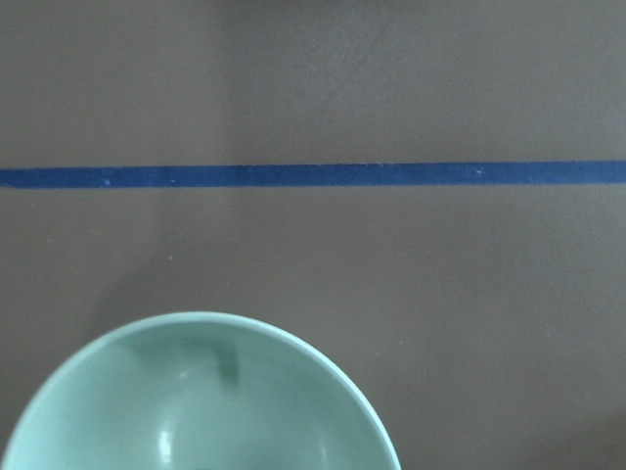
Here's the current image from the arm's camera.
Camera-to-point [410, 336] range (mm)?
197 mm
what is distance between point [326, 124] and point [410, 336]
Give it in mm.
100 mm
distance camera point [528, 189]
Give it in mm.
196 mm
